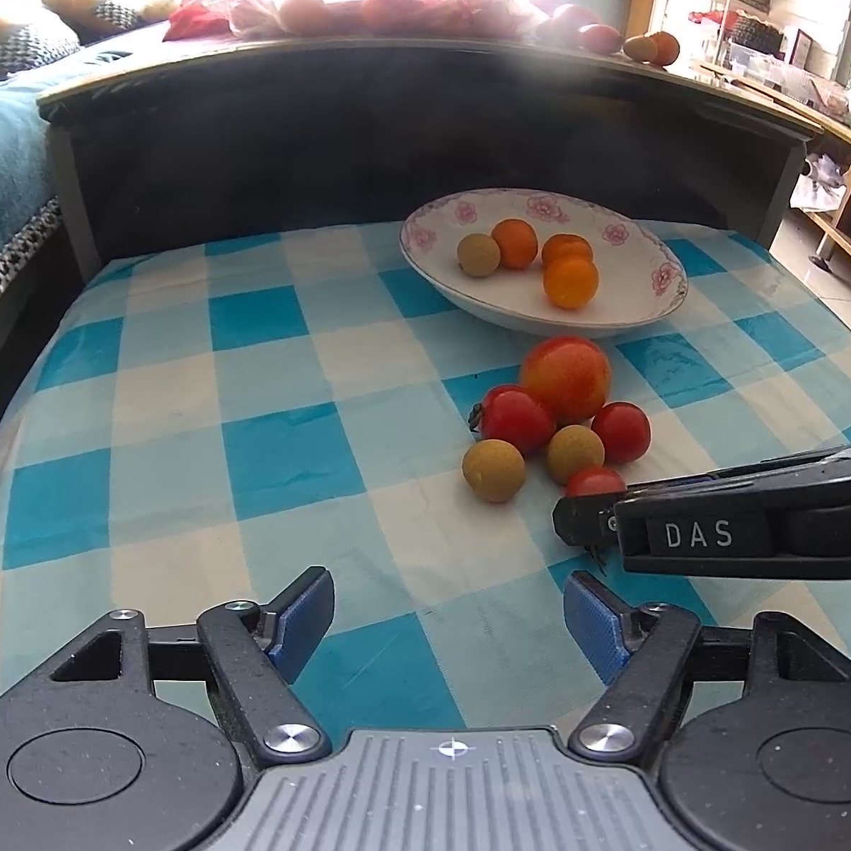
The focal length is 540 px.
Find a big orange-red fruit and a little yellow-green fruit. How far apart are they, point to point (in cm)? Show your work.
Big orange-red fruit: pixel (566, 372), depth ≈ 23.7 cm
Little yellow-green fruit: pixel (491, 466), depth ≈ 21.9 cm
Offset in the image plane ≈ 5.6 cm
Depth offset = 23.7 - 21.9 = 1.8 cm
Total distance = sqrt(offset in the image plane^2 + depth offset^2) = sqrt(5.6^2 + 1.8^2) = 5.9 cm
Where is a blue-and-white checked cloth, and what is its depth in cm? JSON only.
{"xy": [237, 414], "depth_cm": 24.3}
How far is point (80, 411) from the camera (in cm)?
22.8
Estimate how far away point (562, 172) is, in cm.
37.8
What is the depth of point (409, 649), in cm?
18.2
